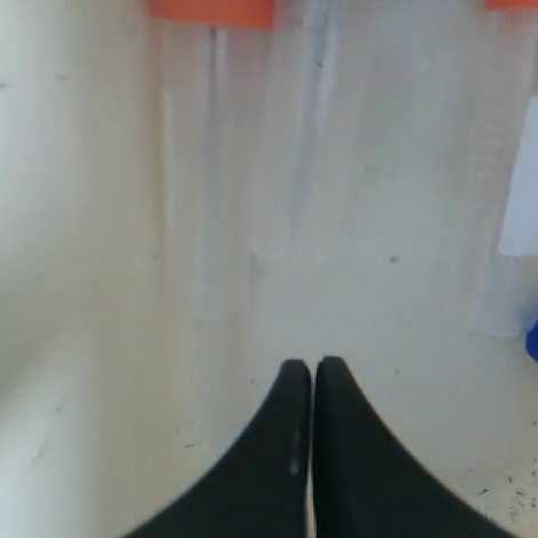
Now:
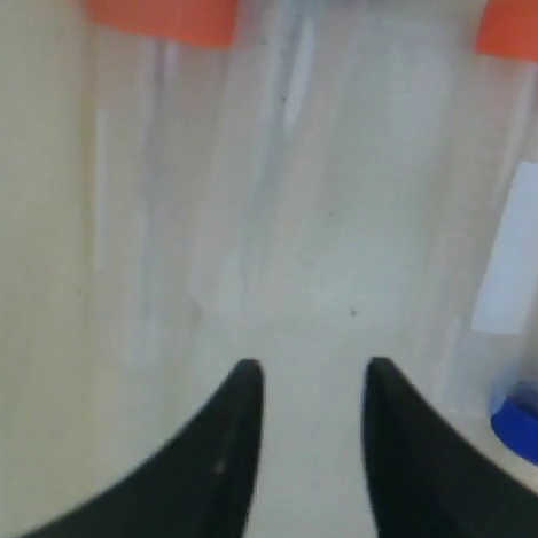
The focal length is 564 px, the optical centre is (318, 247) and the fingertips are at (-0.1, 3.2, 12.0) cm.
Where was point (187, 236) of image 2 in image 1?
[244, 200]
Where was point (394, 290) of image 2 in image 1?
[430, 231]
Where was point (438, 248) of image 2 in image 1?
[465, 187]
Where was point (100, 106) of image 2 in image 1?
[166, 91]
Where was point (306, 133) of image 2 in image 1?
[341, 102]
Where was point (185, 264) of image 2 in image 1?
[243, 225]
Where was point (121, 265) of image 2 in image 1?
[189, 230]
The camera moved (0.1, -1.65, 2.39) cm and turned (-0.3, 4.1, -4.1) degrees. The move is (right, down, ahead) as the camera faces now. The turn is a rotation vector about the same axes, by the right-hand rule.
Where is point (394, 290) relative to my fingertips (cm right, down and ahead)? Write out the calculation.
Match in image 1: (430, 231)
Lens distortion: small
With the camera's turn undone = (430, 231) rotated by (0.3, -4.1, 4.1) degrees = (390, 235)
Shift in y = 235 - 290 = -55 px
Pixels from centre = 235 - 247 = -12 px
Depth = (focal length · move down - pixels from centre · move ahead) / shift = (564 · (-1.65) - (-12) · 2.39) / (-55) = (-930.6 - (-28.68)) / (-55) = -901.92 / (-55) = 16.4 cm
Right of the camera = (x - centre x) · depth / focal length = (394 - 318) · 16.4 / 564 = 2.2 cm
Down from the camera = (y - centre y) · depth / focal length = (290 - 247) · 16.4 / 564 = 1.3 cm
From the fingertips = (right, down, depth) - fingertips = (2.2, 1.3, 16.4) - (-0.1, 3.2, 12.0) = (2.3, -1.9, 4.4) cm
If I closed now, would that point be between the fingertips? no
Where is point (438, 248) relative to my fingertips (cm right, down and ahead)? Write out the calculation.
Match in image 1: (465, 187)
Lens distortion: small
With the camera's turn undone = (465, 187) rotated by (0.3, -4.1, 4.1) degrees = (427, 194)
Shift in y = 194 - 248 = -54 px
Pixels from centre = 194 - 247 = -53 px
Depth = (focal length · move down - pixels from centre · move ahead) / shift = (564 · (-1.65) - (-53) · 2.39) / (-54) = (-930.6 - (-126.67)) / (-54) = -803.93 / (-54) = 14.9 cm
Right of the camera = (x - centre x) · depth / focal length = (438 - 318) · 14.9 / 564 = 3.2 cm
Down from the camera = (y - centre y) · depth / focal length = (248 - 247) · 14.9 / 564 = 0.0 cm
From the fingertips = (right, down, depth) - fingertips = (3.2, 0.0, 14.9) - (-0.1, 3.2, 12.0) = (3.3, -3.2, 2.9) cm
If I closed now, would that point be between the fingertips? no
